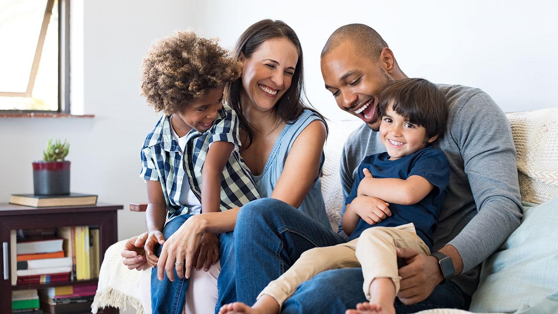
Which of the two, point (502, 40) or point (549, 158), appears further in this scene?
point (502, 40)

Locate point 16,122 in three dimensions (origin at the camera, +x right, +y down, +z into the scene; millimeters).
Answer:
(-1331, -176, 2896)

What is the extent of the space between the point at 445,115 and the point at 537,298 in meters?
0.50

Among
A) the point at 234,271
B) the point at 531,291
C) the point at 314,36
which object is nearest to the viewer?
the point at 531,291

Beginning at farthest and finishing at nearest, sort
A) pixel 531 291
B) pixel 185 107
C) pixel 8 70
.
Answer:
pixel 8 70 → pixel 185 107 → pixel 531 291

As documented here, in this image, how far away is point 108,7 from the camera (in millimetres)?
3135

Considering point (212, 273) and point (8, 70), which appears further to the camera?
point (8, 70)

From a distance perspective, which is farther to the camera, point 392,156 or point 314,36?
point 314,36

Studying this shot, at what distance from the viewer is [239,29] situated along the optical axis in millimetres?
3090

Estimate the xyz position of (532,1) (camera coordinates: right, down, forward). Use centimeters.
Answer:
(75, -46, 168)

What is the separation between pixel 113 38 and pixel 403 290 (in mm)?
2554

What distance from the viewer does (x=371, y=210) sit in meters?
1.32

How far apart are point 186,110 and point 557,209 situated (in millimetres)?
929

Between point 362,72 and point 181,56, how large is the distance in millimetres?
509

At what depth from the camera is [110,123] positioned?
3.14 metres

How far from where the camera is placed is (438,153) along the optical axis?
133 centimetres

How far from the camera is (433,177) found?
1259mm

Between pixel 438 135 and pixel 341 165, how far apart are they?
0.41 metres

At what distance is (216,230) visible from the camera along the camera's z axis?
139 cm

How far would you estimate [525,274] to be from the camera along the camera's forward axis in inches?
43.3

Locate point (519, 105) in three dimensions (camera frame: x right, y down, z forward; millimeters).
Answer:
(738, -157, 1753)

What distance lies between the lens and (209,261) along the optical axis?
141 cm

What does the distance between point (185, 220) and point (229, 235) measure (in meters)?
0.21
